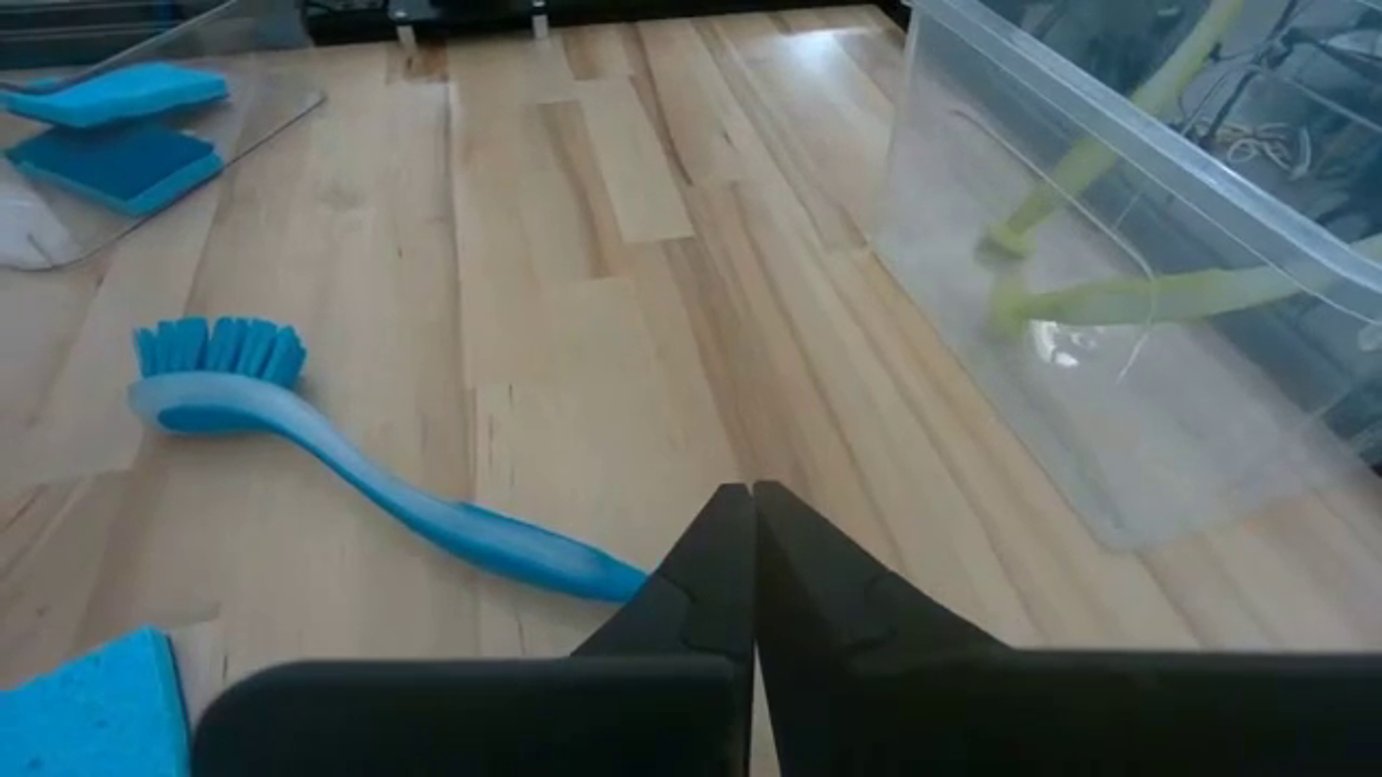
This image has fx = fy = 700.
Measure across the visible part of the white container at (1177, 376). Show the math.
Real span ~ 24.8 cm
Edges: (888, 177), (1355, 468)
Span in the image = sqrt((1355 - 888)**2 + (468 - 177)**2) = 550 px
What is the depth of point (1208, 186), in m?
0.19
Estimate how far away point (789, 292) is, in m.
0.38
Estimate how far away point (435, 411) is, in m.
0.32
